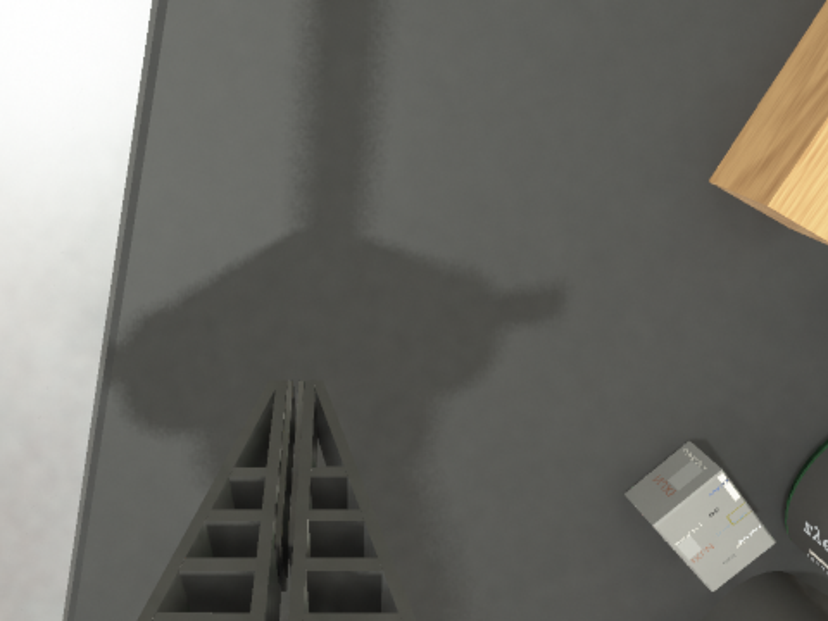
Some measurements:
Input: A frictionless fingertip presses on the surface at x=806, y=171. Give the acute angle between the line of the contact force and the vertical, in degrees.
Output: About 0°.
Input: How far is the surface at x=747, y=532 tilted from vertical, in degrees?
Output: About 90°.
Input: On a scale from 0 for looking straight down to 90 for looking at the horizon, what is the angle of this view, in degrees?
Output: About 34°.
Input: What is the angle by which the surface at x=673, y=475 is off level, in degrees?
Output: About 90°.
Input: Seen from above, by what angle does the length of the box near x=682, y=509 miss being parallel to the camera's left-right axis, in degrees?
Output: About 53°.
